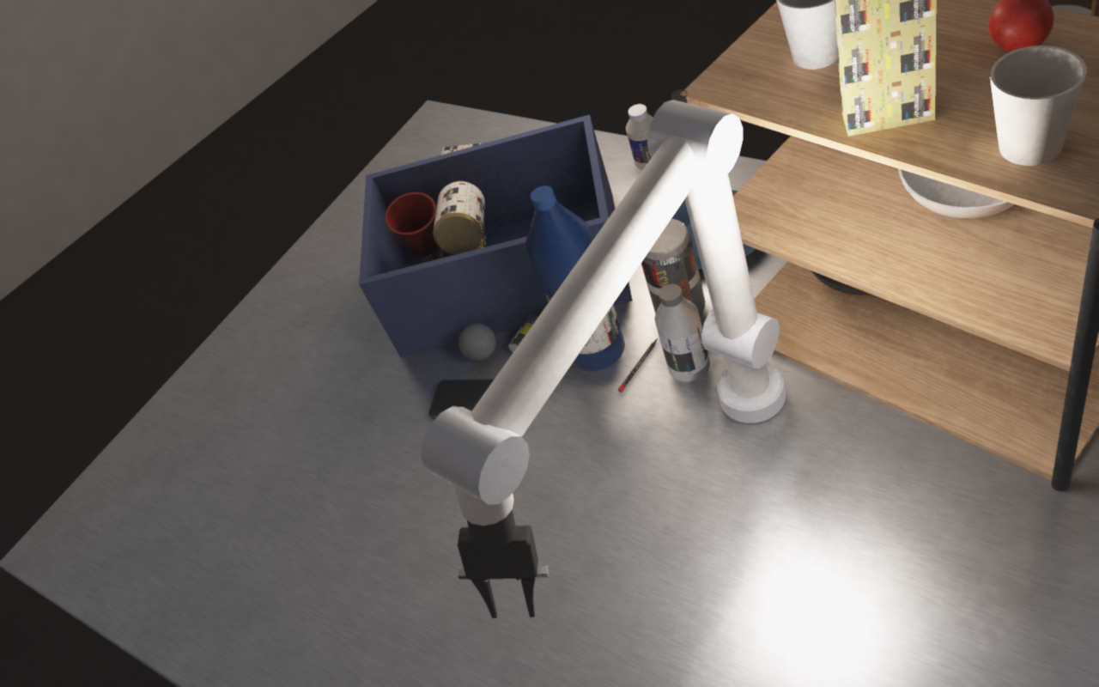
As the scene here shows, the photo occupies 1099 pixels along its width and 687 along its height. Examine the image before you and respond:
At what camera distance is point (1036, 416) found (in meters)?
1.291

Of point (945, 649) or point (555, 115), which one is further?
point (555, 115)

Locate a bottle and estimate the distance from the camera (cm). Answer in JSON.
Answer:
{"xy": [639, 135], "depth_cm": 175.1}

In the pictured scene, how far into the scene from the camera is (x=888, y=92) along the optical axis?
3.441 feet

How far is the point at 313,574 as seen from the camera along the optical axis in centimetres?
143.4

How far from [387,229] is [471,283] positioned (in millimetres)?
247

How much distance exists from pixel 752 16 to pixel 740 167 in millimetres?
1963

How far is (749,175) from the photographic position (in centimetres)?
172.8

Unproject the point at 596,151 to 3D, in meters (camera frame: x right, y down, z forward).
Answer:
(0.072, -0.294, 1.600)

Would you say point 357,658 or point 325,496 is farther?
point 325,496

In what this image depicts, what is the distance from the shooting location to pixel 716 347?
1.328 metres

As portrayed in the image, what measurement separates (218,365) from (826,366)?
997 millimetres

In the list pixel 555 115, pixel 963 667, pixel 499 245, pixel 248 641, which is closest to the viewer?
pixel 963 667

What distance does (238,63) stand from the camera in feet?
12.830

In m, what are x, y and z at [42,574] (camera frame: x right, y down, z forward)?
(-0.758, 0.346, 1.563)

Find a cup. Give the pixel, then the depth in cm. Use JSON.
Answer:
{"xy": [413, 219], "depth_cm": 168.0}

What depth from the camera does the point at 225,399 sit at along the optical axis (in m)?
1.707

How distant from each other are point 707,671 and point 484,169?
886mm

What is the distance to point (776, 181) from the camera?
1.382m
